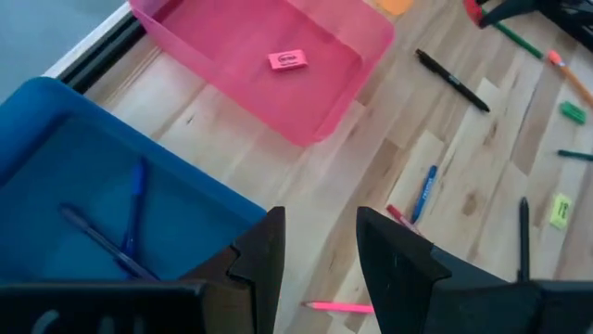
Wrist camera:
Input: Let me know the depth of pixel (404, 194). Measure in cm. A rough figure will do. Leave out the unit.
Output: 40
Input: Please report the distance between the lens and pixel (57, 109). Measure in cm. A rough figure will do. Leave out the unit.
Output: 30
Input: ok so pixel (352, 39) and pixel (28, 117), which one is further away from the camera in this shot
Output: pixel (352, 39)
Input: From the camera's point of view, which is nearer: pixel (116, 138) or pixel (398, 125)?
Output: pixel (116, 138)
Input: How far is pixel (352, 39) located from pixel (57, 109)? Measure in cm. A rough figure will do. Leave out the unit.
Output: 37
Input: Pixel (302, 36) — depth? Measure in cm. A rough figure will do. Leave out the unit.
Output: 41
